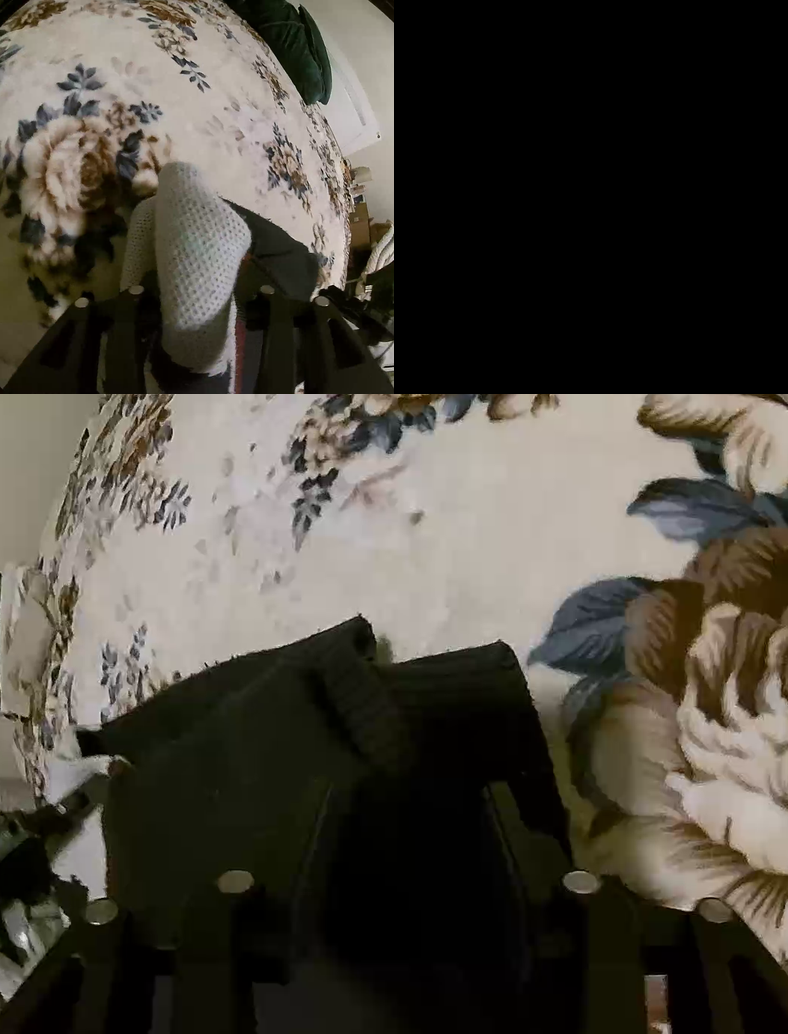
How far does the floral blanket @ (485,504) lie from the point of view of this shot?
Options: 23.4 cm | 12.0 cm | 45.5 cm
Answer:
23.4 cm
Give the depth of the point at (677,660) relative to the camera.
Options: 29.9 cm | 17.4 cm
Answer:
17.4 cm
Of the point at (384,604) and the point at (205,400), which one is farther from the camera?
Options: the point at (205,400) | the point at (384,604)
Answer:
the point at (205,400)
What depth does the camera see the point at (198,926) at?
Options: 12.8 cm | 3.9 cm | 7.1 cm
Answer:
7.1 cm
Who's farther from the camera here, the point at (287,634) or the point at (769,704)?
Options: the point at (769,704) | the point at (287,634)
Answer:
the point at (287,634)
